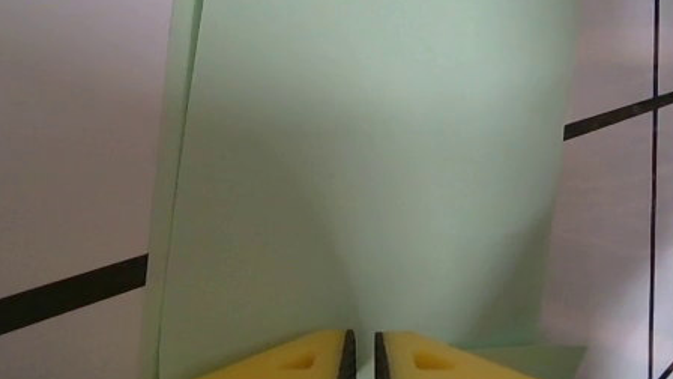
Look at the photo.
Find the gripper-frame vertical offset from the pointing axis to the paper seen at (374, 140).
up: 2.7 cm
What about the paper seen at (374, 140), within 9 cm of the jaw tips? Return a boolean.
true
